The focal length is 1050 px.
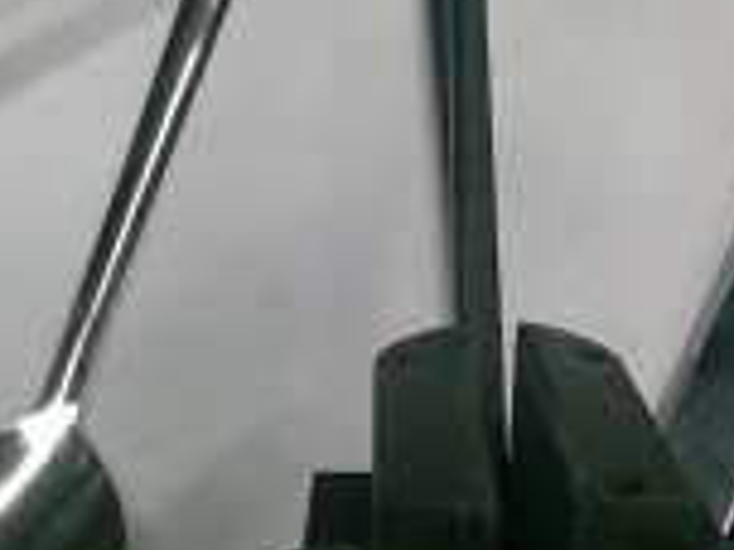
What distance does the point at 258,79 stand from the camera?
194 mm

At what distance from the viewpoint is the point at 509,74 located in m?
0.202

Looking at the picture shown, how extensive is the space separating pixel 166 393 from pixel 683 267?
9.0cm

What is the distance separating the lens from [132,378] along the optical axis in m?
0.159

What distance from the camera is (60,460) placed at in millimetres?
144

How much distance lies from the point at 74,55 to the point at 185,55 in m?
0.020

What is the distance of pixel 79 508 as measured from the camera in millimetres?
136

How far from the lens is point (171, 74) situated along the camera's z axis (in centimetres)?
19.2

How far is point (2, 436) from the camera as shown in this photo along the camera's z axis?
0.484 feet

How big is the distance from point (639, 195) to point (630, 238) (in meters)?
0.010

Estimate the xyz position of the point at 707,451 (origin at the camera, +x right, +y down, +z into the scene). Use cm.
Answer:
(5.2, 2.7, 15.8)

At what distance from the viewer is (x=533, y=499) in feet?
0.292

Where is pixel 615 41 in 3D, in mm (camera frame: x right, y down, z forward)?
(49, -46, 210)

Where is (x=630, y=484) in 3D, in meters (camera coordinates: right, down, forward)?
(0.020, 0.016, 0.078)

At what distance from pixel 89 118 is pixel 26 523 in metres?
0.080

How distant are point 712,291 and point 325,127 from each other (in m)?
0.073

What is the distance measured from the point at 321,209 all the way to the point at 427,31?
48mm

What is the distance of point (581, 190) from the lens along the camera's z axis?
18.8 cm
